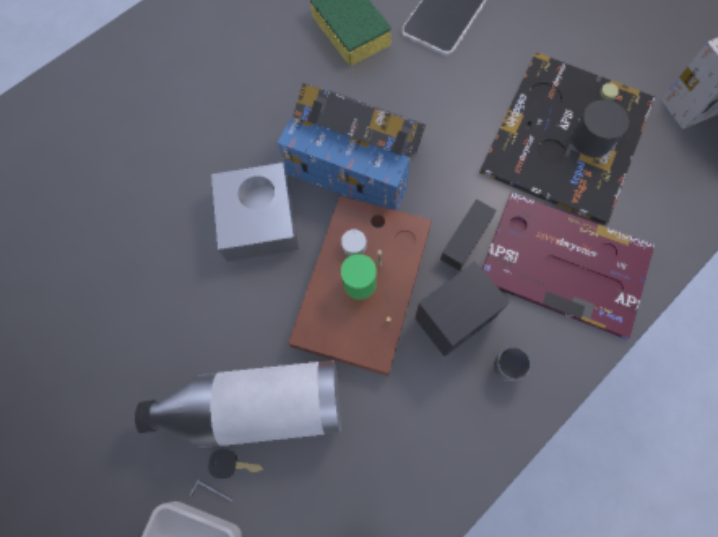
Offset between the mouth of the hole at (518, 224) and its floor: 0.3 inches
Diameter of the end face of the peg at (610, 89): 0.8 inches
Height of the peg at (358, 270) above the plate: 1.8 inches
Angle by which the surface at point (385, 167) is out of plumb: 90°
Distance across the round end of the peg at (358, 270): 1.4 inches
